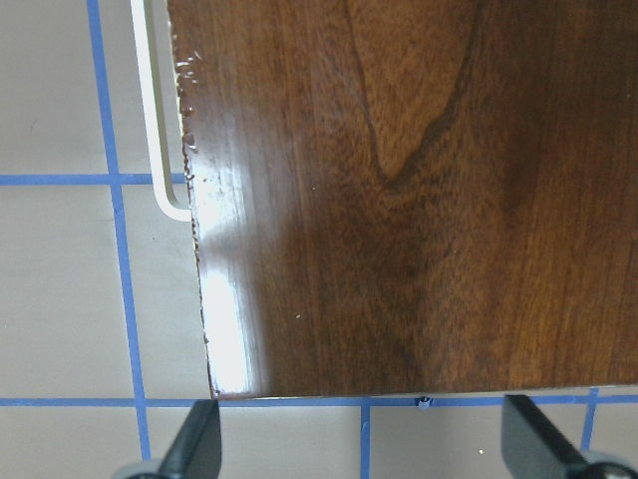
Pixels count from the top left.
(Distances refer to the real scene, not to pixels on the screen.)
Straight-line distance, the spot at pixel (530, 146) to the spot at pixel (410, 77)?
=> 6.6 centimetres
Based on this photo, what's the distance between the spot at pixel (86, 360) and the spot at pixel (544, 158)?
=> 47.0 centimetres
In this image, which is closer: the spot at pixel (410, 77) or the spot at pixel (448, 422)?
=> the spot at pixel (410, 77)
Any idea how far the spot at pixel (208, 336) is from the spot at pixel (370, 90)?
=> 14.8 centimetres
